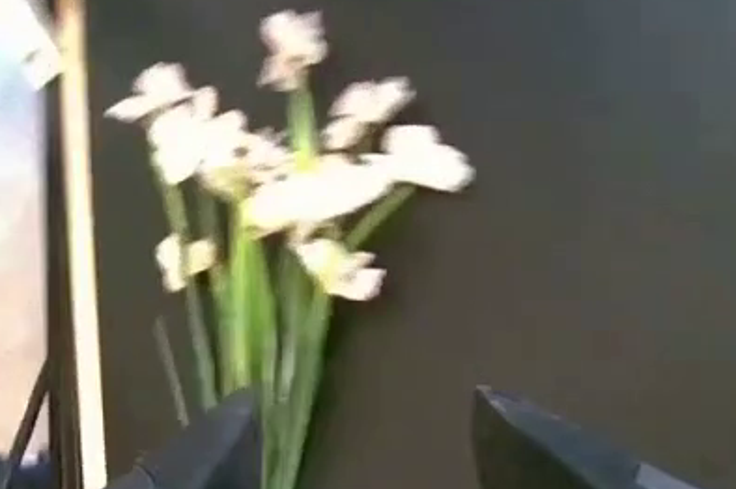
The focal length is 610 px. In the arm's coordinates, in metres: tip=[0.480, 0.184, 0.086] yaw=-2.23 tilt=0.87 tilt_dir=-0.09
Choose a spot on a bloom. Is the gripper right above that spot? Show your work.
Bloom: pixel (159, 84)
Spot straight below the gripper: (520, 455)
Gap right in the picture ≈ -0.117 m
Gap up in the picture ≈ 0.151 m
Picture right, in the arm's axes = (cos(yaw), sin(yaw)) = (cos(-2.23), sin(-2.23)) = (-0.612, -0.790)
Picture up, in the arm's axes = (-sin(yaw), cos(yaw)) = (0.790, -0.612)
Move = gap right × picture right + gap up × picture up = -0.117 × (-0.612, -0.790) + 0.151 × (0.790, -0.612) = (0.191, 0.000) m
New position = tip + move = (0.480, 0.184) + (0.191, 0.000) = (0.671, 0.184) m
Distance to move = √(0.191² + 0.000²) = 0.191 m
Lined up (within 0.02 m)? 0.191 ≥ 0.02, so no
